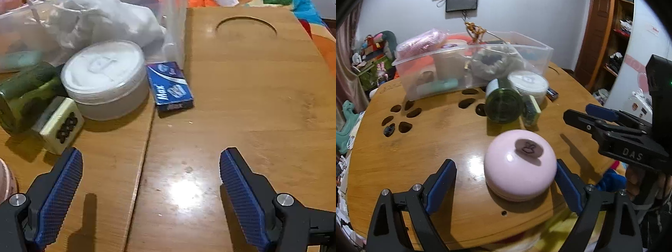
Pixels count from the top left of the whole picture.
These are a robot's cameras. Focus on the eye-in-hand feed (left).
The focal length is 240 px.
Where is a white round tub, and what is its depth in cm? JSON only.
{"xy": [105, 79], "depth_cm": 16.2}
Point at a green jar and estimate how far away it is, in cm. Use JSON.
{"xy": [22, 98], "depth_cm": 14.9}
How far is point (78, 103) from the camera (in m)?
0.164
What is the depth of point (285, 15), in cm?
25.4
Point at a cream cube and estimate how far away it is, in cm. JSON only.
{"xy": [61, 123], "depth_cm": 15.0}
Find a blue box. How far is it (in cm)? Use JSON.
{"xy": [169, 90], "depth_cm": 17.6}
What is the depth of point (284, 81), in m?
0.174
